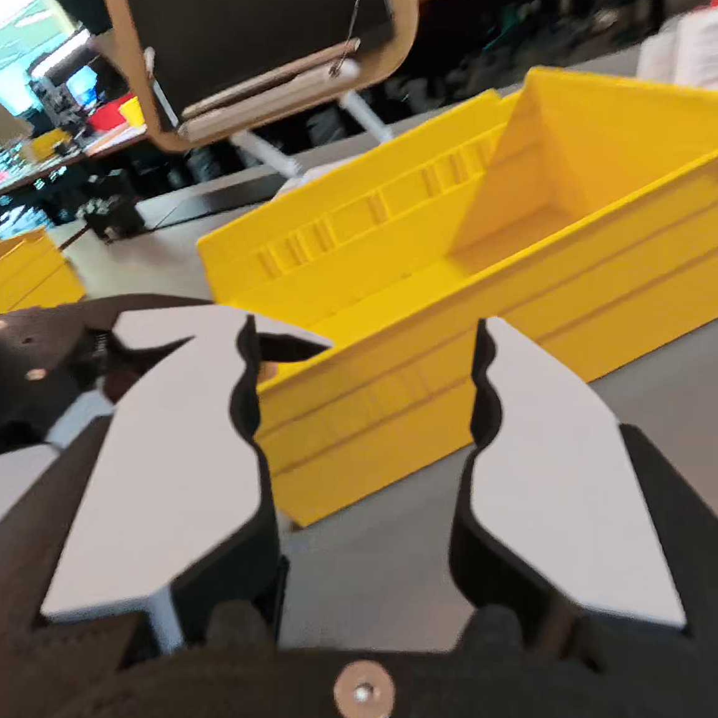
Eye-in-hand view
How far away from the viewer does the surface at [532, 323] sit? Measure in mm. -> 223 mm
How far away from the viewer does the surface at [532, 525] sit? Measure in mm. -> 73 mm
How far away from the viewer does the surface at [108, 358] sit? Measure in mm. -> 210 mm
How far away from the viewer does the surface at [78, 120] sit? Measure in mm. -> 2747 mm
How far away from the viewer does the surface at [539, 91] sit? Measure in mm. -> 354 mm
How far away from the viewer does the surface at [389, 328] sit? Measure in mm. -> 202 mm
